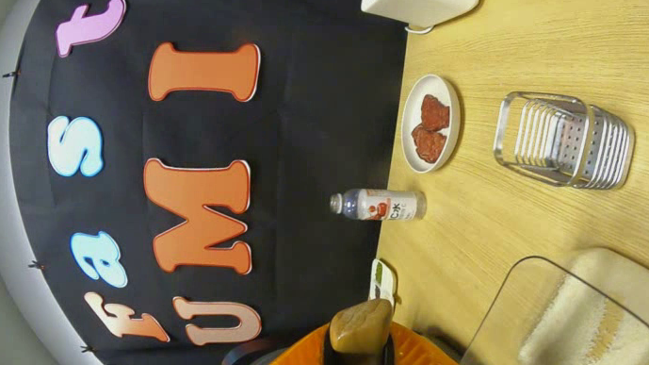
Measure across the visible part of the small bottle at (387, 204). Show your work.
Actual size: about 19.0 cm
Edge pixels: (330, 204), (425, 204)
Apparent size = 425 - 330 = 95 px
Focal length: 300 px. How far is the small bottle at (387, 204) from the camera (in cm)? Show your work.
Distance from the camera = focal length * actual size / apparent size = 300 * 19.0 / 95 = 60.0 cm
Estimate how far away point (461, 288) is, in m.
0.469
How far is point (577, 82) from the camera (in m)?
0.244
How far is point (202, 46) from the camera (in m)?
0.598
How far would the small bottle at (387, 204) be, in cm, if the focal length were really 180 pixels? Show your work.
Distance from the camera = focal length * actual size / apparent size = 180 * 19.0 / 95 = 36.0 cm
